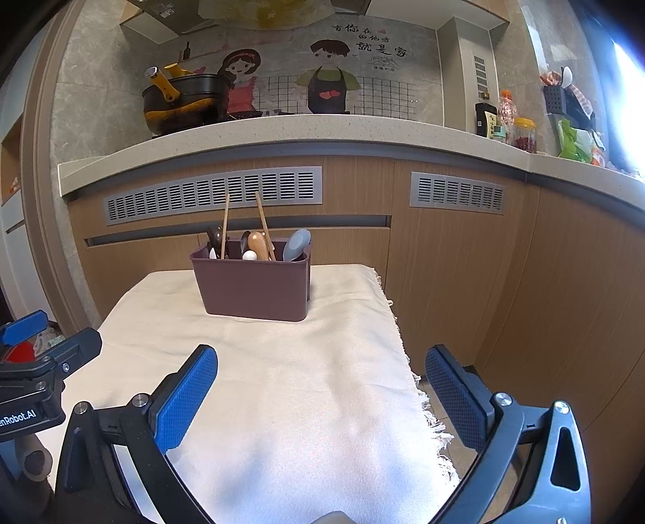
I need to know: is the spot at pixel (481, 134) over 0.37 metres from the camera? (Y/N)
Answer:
Y.
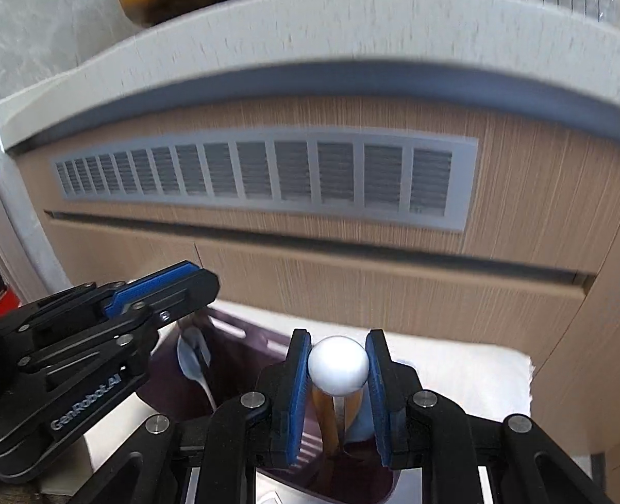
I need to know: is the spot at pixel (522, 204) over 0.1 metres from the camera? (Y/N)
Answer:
Y.
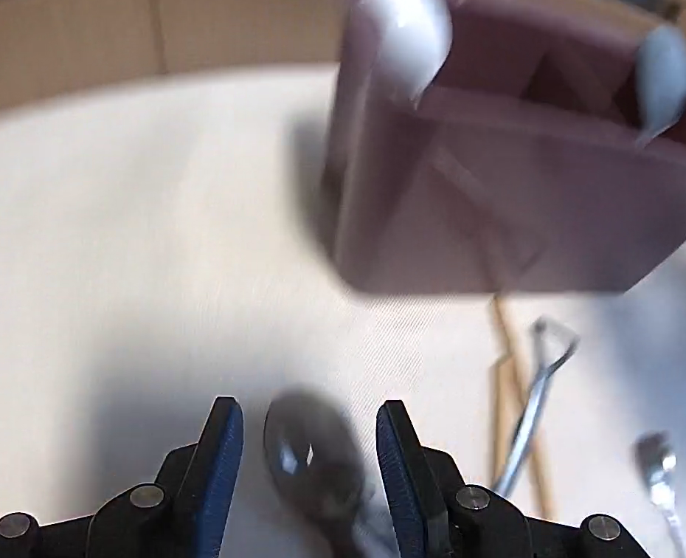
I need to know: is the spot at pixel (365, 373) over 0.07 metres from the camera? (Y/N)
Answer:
Y.
